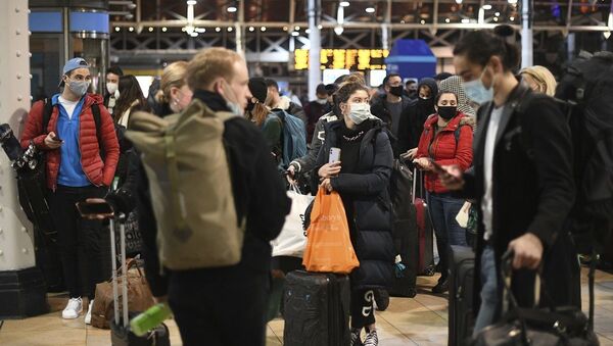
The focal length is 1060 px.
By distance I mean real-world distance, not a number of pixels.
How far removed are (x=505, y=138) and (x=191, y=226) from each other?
1.17 metres

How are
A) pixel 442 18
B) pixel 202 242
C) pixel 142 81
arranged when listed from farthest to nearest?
pixel 442 18
pixel 142 81
pixel 202 242

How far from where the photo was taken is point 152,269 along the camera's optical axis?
12.7ft

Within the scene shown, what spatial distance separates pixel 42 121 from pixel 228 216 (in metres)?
4.38

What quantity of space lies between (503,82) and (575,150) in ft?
1.59

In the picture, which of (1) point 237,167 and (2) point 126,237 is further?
(2) point 126,237

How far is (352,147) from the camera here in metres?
6.43

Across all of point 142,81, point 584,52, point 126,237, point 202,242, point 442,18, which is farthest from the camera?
point 442,18

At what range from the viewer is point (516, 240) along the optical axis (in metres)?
3.62

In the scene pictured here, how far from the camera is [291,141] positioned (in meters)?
8.05

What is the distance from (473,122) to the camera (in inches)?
321

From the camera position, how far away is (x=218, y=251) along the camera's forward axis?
3.50 m

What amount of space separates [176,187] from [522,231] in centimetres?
126

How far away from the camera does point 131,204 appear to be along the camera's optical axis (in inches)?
221

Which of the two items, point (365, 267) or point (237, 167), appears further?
point (365, 267)

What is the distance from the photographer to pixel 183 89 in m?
4.66

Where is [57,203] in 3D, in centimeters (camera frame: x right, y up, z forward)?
(-178, -22, 761)

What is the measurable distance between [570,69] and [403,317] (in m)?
3.49

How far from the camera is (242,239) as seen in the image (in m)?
3.63

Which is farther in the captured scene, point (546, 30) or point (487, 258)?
point (546, 30)

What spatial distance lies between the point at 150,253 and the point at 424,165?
12.1 ft

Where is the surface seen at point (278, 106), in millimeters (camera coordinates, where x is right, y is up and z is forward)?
(-253, 599, 9586)

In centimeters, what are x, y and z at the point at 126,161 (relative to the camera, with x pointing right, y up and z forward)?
(-135, 8, 799)
